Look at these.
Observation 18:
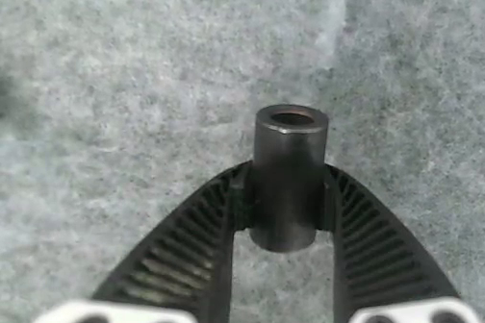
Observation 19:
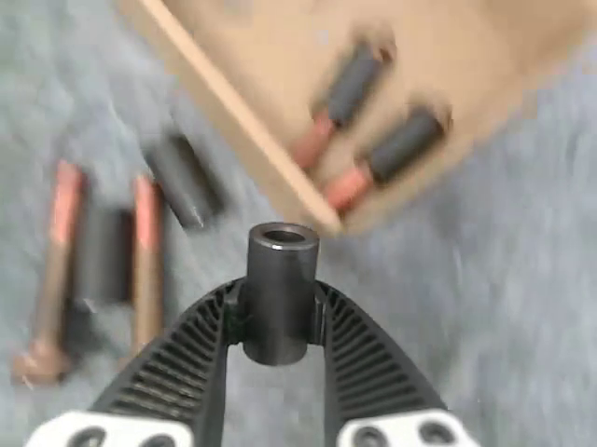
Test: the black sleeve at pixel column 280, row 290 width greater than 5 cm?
no
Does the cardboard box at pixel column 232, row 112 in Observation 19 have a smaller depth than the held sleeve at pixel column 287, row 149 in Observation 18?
no
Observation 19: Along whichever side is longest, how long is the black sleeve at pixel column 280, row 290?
3.9 cm
